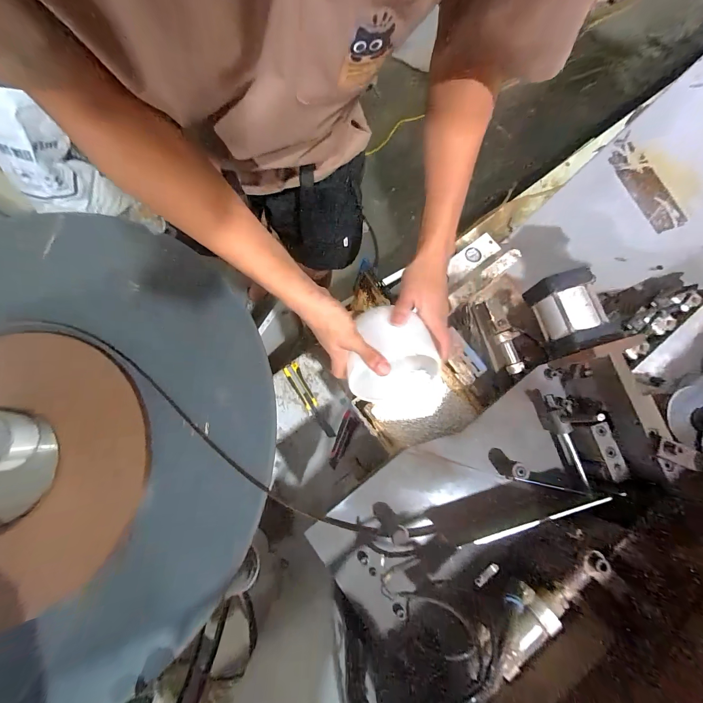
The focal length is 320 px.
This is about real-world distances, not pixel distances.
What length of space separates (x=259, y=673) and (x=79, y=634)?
0.350 metres

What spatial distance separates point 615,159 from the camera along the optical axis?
532 millimetres

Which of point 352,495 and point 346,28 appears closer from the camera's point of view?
point 346,28

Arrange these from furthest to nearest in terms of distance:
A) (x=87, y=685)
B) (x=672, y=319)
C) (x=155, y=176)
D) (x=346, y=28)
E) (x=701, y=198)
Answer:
(x=672, y=319), (x=701, y=198), (x=87, y=685), (x=155, y=176), (x=346, y=28)

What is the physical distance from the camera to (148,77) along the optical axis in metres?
0.279

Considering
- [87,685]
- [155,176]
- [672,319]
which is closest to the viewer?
[155,176]

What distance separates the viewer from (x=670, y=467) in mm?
394

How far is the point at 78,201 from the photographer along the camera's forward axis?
1.394 m

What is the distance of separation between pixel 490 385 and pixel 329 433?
0.411 m

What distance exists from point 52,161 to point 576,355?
1.838 m

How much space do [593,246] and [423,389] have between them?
47.0 cm

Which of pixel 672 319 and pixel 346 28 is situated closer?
pixel 346 28

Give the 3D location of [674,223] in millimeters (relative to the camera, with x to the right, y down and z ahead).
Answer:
(537, -213, 528)

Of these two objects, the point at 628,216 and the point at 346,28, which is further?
the point at 628,216

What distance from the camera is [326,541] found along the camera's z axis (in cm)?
45.2

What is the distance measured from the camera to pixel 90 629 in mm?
415

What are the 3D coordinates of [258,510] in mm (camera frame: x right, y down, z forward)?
(-136, 232, 461)

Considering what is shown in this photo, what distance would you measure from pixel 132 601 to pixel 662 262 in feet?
3.348

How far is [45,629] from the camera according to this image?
0.414 m

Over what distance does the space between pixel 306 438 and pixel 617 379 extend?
0.631 m

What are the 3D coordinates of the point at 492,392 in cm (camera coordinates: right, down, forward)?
(25.3, 7.3, 57.0)

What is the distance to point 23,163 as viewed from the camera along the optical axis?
1172mm

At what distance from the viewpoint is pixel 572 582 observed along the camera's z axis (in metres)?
0.336
